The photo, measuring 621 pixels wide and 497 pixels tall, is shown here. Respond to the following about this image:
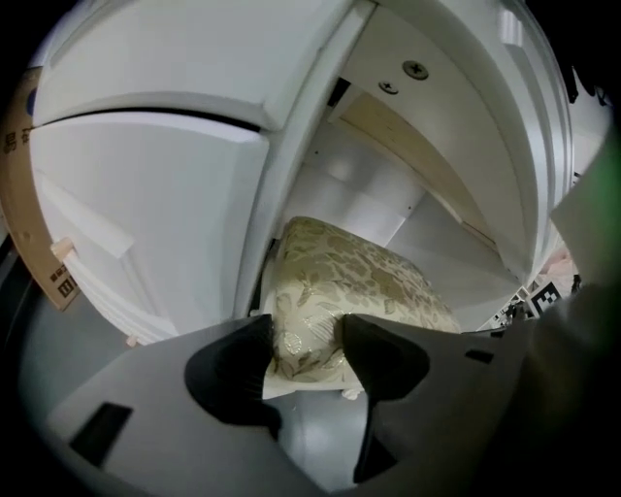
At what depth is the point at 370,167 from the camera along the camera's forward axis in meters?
0.552

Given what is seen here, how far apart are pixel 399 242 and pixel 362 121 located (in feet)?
2.132

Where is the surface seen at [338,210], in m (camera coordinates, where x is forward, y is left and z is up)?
(0.676, -0.131, 0.169)

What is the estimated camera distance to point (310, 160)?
543mm

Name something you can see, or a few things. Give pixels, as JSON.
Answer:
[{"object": "cardboard box", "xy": [20, 203]}, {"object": "white dressing table", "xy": [146, 203]}]

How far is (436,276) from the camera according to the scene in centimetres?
46.6

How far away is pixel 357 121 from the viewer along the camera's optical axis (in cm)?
23.4

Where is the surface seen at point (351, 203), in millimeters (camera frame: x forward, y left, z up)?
(655, -193, 198)

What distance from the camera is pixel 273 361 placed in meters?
0.077

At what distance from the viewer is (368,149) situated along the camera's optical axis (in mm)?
510

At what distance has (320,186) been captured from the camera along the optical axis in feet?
2.002

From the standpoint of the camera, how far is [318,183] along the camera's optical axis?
0.603 metres

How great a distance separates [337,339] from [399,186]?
0.729 m

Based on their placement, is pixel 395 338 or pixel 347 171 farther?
pixel 347 171

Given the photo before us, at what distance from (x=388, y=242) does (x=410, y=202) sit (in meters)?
0.253

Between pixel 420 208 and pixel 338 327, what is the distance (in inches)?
31.27

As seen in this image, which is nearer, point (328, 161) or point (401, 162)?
point (401, 162)
